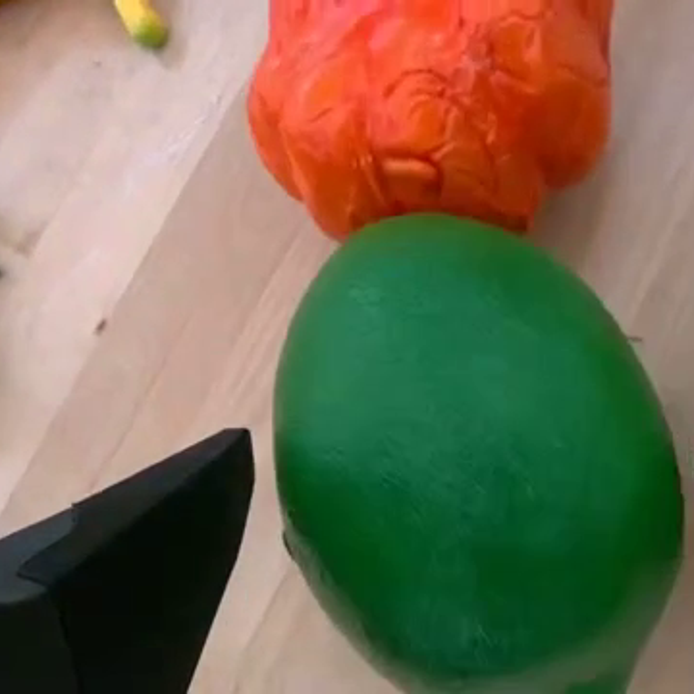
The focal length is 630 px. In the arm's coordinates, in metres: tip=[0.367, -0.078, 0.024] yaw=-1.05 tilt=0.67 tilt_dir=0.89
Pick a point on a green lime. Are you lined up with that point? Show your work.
Green lime: at (473, 459)
Spot straight below the gripper: (472, 461)
Offset right in the image: about 0.004 m
Offset up in the image: about -0.002 m
Image right, in the arm's axes = (cos(yaw), sin(yaw)) = (cos(-1.05), sin(-1.05)) = (0.498, -0.867)
Image up, in the arm's axes = (-sin(yaw), cos(yaw)) = (0.867, 0.498)
Move = offset right * image right + offset up * image up = 0.004 * (0.498, -0.867) + (-0.002) * (0.867, 0.498) = (0.000, -0.004) m
Goal = tip + move = (0.367, -0.078) + (0.000, -0.004) = (0.367, -0.082) m
Length of the move = sqrt(0.000^2 + (-0.004)^2) = 0.004 m
Lined up (within 0.02 m)? 0.004 < 0.02, so yes
